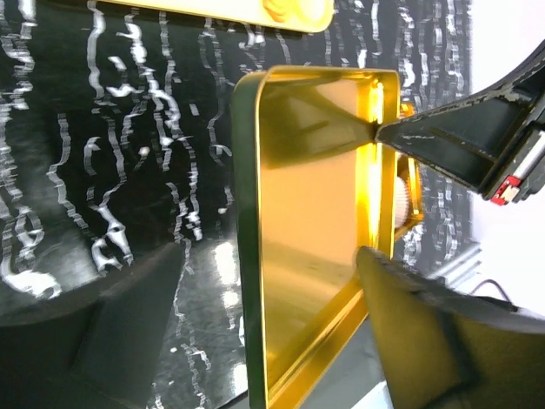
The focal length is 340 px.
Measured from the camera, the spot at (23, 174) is 0.223 m away.
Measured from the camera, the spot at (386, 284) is 0.104 m away.
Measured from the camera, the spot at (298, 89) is 0.171 m away.
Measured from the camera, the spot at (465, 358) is 0.062 m away.
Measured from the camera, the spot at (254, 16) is 0.329 m away.
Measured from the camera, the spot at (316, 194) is 0.208 m away.
